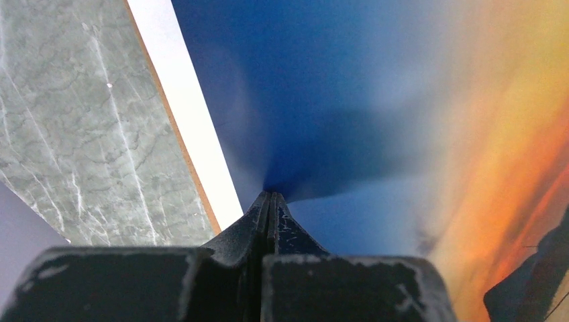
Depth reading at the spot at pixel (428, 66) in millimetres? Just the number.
104
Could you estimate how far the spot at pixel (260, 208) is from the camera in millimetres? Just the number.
116
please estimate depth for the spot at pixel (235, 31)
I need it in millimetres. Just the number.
108
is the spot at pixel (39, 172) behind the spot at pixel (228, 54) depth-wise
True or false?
true
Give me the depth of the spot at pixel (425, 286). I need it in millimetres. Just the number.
31
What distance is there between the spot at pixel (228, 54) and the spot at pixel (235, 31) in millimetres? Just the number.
9
